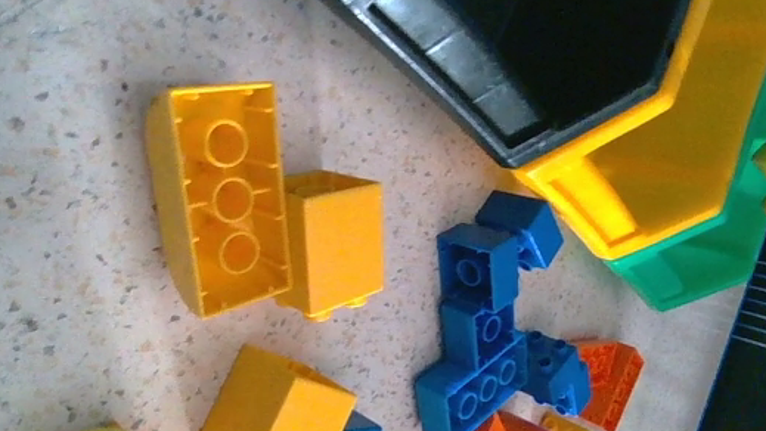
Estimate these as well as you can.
In reality, the yellow block seen at (214, 160) is 3.5 cm wide.
Edge to edge, the small blue brick seen at (477, 256) spans 3.6 cm.
Taking its longest dimension, the yellow block seen at (214, 160) measures about 6.3 cm.
The range from the camera to the yellow block seen at (214, 160) is 15.9 cm.
